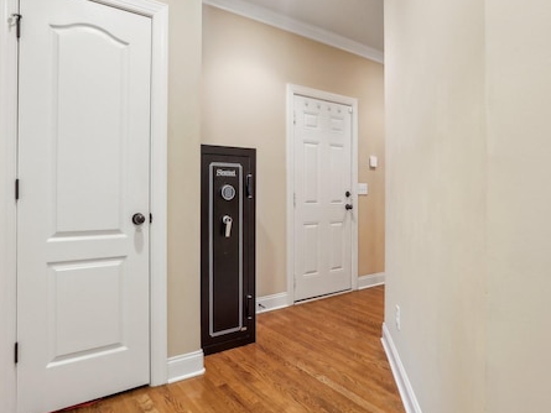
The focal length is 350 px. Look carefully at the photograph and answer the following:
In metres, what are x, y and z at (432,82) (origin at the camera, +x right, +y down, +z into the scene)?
(0.60, -0.48, 1.34)

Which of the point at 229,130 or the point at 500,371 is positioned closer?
the point at 500,371

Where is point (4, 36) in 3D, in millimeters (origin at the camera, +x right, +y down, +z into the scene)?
(-1212, -760, 1546)

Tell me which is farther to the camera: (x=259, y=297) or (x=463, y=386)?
(x=259, y=297)

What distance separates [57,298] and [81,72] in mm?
1124

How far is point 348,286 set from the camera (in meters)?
3.84

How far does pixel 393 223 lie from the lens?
88.4 inches

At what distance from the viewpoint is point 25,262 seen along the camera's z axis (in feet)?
5.25

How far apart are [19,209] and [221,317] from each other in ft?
4.45

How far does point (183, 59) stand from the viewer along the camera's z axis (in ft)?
6.69

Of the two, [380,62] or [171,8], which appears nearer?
[171,8]

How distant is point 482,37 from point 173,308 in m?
1.86

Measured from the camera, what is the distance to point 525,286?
69 cm

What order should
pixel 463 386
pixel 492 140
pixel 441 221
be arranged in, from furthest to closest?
pixel 441 221 > pixel 463 386 > pixel 492 140

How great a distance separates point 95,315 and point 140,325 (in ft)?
0.77

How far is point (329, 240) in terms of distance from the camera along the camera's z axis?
3.68 meters

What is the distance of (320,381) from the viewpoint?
196 cm

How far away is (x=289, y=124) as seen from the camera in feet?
11.0

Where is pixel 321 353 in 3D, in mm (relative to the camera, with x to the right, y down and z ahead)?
(309, 992, 2331)

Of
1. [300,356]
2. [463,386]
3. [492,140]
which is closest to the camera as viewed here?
[492,140]

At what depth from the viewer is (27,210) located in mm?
1607

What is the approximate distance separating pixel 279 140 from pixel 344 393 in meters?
2.21

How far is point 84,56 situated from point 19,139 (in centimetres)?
52
